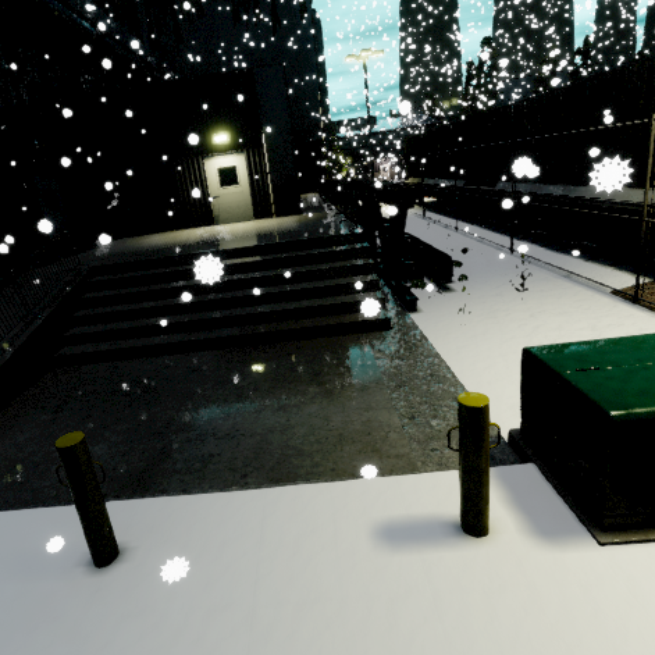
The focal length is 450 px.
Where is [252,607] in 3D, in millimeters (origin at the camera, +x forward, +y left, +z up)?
(3202, 548, -1974)

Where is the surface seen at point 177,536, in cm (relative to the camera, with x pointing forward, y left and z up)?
(386, 133, -182)

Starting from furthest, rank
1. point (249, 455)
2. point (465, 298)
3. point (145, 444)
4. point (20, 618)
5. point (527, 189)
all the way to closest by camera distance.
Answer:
1. point (527, 189)
2. point (465, 298)
3. point (145, 444)
4. point (249, 455)
5. point (20, 618)

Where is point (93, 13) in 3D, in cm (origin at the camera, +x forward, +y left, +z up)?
(1695, 964, 1297)

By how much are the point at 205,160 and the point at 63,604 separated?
14.9 meters

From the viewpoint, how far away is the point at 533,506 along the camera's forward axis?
394 cm

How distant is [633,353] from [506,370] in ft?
8.38

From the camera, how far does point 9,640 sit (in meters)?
3.05

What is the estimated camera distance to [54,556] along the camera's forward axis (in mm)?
3729

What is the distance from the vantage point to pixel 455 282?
441 inches

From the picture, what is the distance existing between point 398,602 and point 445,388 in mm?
3312

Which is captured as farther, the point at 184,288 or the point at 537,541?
the point at 184,288

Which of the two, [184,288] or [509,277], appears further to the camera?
[509,277]

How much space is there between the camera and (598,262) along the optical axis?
35.8 feet

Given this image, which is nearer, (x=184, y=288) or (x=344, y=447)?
(x=344, y=447)

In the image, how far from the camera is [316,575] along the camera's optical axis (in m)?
3.42

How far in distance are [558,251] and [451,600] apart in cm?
1136

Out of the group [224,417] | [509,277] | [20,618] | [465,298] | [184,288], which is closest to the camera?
[20,618]

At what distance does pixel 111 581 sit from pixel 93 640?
18.5 inches

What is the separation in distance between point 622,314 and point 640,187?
3175 millimetres

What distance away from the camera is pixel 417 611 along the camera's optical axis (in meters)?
3.12

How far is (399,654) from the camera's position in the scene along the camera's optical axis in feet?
9.39

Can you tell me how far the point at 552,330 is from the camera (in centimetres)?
783
